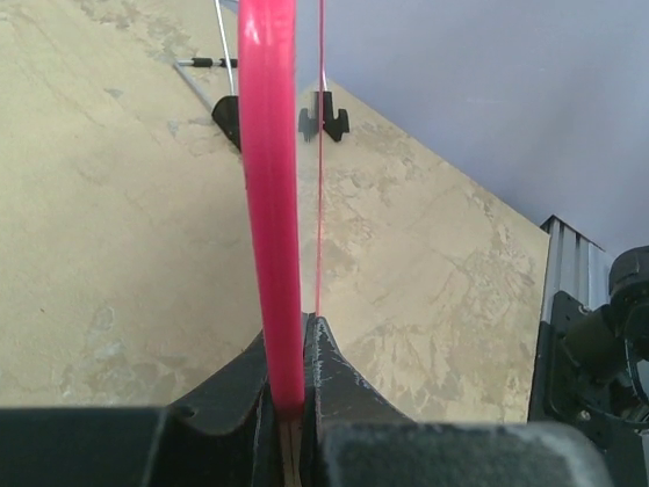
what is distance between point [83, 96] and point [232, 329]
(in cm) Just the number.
29.0
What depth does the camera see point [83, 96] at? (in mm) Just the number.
448
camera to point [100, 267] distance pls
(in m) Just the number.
0.331
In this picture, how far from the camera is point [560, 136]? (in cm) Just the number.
65.9
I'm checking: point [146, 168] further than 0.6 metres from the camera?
No
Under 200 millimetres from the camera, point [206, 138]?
No
